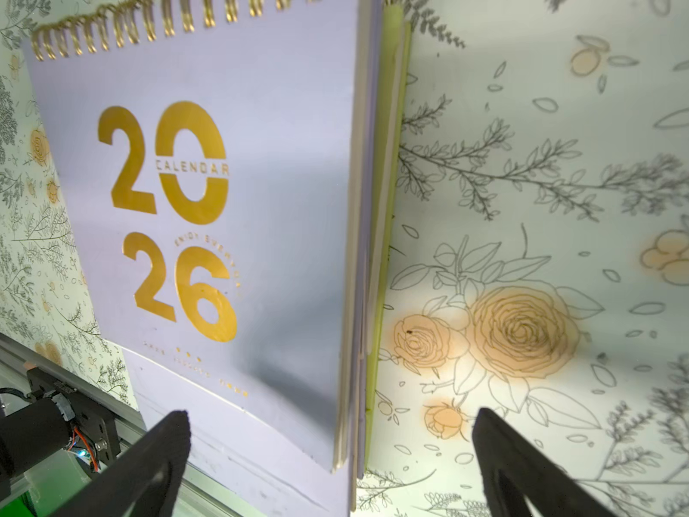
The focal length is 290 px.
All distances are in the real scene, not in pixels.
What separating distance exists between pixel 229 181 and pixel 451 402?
136 mm

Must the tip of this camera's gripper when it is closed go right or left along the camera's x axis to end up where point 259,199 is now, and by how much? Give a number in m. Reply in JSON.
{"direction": "left", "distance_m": 0.021}

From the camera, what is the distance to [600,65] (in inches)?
3.97

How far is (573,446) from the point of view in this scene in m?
0.13

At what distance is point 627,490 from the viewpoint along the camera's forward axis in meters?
0.12

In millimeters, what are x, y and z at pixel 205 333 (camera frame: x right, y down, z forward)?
(-59, 30, 119)

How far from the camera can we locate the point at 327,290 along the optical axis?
9.0cm

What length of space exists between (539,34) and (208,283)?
14.5cm

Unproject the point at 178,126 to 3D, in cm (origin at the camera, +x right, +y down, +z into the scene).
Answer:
(-5.4, -4.0, 9.0)

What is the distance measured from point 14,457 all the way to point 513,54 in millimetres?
524

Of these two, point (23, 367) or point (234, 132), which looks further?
point (23, 367)

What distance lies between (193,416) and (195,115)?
14.8cm

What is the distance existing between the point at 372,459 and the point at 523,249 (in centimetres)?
13.6

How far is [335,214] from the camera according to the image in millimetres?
82

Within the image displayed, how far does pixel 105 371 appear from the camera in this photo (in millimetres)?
290

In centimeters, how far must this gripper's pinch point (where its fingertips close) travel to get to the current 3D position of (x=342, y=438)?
2.2

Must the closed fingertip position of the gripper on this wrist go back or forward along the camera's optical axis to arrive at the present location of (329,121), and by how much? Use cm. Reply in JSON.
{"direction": "back", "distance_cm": 1.9}

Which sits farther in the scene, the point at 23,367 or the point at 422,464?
the point at 23,367

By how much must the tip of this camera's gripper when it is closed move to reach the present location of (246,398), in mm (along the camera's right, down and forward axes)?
(-37, 5, 26)

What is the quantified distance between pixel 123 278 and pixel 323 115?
4.86 inches

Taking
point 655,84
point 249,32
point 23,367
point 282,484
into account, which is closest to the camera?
point 249,32

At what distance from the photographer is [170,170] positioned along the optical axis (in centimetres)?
9.8

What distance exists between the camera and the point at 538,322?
0.12m

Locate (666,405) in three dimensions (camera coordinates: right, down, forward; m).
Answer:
(0.117, 0.050, 0.112)

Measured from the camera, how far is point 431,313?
0.457ft

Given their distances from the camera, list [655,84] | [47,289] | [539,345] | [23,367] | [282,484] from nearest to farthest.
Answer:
[655,84]
[539,345]
[282,484]
[47,289]
[23,367]

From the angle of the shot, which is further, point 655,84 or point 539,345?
point 539,345
